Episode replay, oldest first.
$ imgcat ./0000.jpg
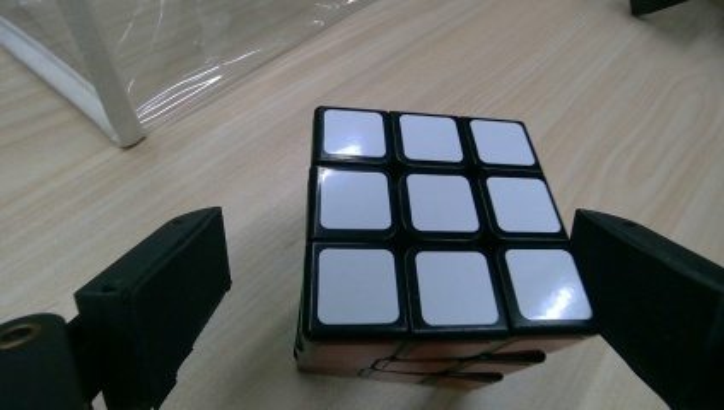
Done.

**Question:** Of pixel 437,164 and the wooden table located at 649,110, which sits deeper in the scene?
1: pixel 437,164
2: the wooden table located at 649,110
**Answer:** 2

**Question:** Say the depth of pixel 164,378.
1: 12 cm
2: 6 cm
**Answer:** 2

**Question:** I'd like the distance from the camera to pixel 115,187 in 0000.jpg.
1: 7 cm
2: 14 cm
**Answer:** 2

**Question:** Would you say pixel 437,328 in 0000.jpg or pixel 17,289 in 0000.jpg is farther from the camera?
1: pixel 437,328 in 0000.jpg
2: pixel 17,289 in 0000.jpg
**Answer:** 2

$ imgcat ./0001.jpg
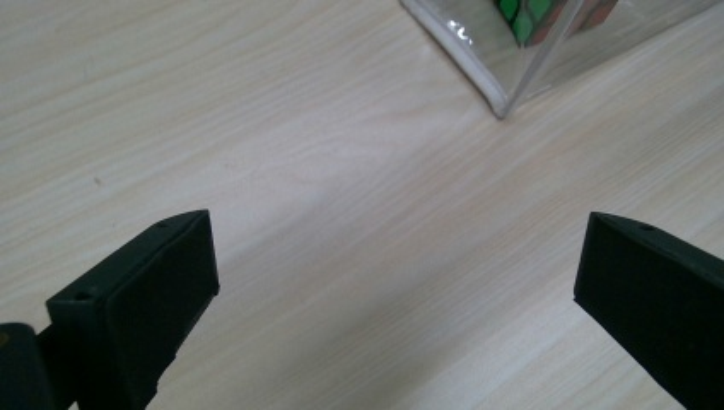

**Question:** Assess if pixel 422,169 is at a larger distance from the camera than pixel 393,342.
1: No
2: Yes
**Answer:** 2

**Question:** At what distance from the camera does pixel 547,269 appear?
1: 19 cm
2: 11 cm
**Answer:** 1

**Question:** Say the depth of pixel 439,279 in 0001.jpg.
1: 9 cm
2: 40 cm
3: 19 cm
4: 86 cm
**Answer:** 3

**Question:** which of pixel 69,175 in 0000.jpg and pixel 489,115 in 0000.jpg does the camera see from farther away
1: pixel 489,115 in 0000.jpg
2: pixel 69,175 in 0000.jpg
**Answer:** 1

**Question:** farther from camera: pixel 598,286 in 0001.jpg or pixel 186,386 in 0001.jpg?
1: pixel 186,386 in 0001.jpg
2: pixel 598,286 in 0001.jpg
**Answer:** 1

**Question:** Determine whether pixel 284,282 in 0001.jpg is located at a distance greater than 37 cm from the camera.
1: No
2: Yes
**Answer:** 1

